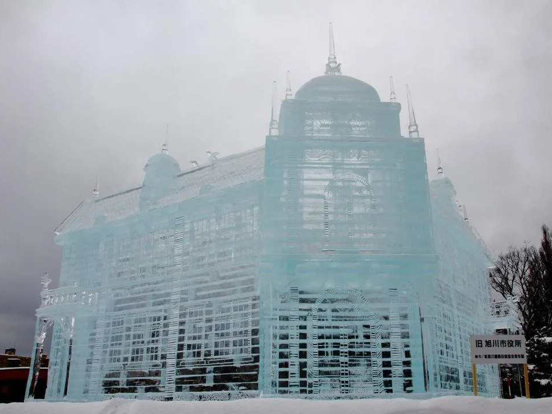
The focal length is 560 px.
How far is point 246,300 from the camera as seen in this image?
71.6ft

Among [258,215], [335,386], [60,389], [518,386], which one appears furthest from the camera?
[518,386]

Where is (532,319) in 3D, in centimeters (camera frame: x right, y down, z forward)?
(1796, 790, 3884)

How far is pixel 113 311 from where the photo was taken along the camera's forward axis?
2662 cm

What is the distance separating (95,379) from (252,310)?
9.51 m

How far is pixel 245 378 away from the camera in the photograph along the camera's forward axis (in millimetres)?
20821

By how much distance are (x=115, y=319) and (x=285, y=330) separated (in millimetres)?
11063

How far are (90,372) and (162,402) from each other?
16.4 meters

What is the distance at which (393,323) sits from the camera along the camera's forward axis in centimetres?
1902

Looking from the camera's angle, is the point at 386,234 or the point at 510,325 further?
the point at 510,325

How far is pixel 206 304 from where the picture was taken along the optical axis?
75.4 feet

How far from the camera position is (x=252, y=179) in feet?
74.7

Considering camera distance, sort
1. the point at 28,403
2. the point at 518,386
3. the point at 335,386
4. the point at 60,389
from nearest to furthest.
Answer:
the point at 28,403, the point at 335,386, the point at 60,389, the point at 518,386

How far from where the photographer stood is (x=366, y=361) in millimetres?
18713

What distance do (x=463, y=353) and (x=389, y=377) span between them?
7.35 metres

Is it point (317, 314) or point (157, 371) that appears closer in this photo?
point (317, 314)

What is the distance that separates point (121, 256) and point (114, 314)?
9.40 ft

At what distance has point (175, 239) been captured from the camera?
992 inches

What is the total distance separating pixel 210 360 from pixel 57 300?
1030cm

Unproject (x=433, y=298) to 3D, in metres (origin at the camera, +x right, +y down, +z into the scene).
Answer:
(5.58, 3.24, 19.65)

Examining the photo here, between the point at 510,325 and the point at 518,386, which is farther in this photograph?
the point at 518,386

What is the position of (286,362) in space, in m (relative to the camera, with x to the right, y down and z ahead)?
(0.35, 5.17, 18.53)

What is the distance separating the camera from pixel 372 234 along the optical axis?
20.0m
